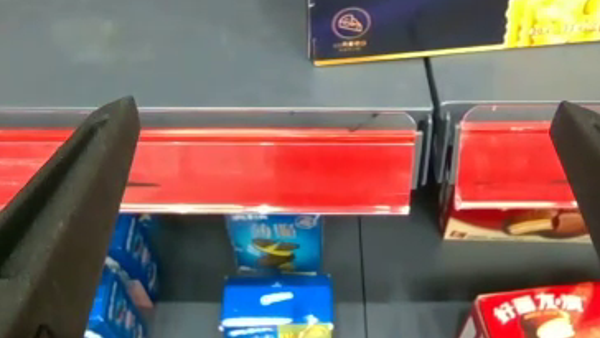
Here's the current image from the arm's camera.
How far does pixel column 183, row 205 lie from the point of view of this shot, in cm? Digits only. 24.8
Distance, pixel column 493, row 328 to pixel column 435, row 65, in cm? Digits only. 31.6
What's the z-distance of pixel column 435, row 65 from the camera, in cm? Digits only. 24.8
